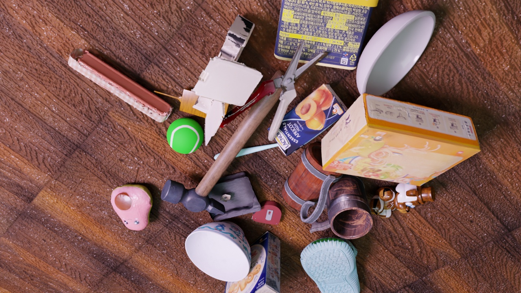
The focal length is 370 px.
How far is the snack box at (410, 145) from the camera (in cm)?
61.1
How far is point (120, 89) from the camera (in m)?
0.616
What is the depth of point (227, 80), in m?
0.514
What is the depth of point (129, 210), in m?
0.754
